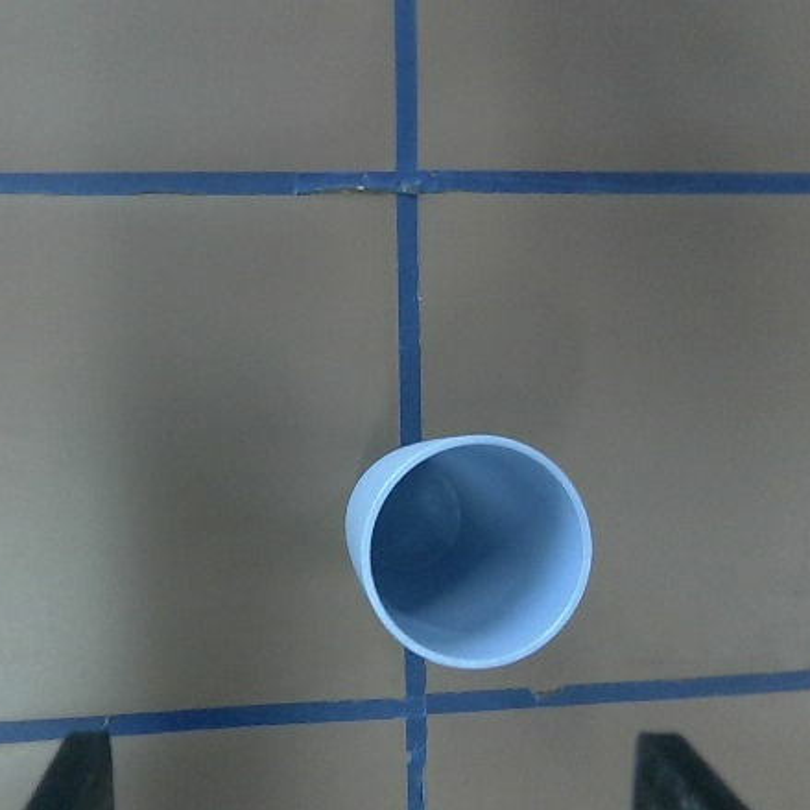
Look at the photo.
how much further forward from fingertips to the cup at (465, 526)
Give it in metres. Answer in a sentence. Depth-wise, along the approach, the cup at (465, 526) lies in front of the fingers by 0.226m.
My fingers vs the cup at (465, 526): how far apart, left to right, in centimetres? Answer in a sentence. Compared with the fingertips, the cup at (465, 526) sits off to the side by 6.0cm right.
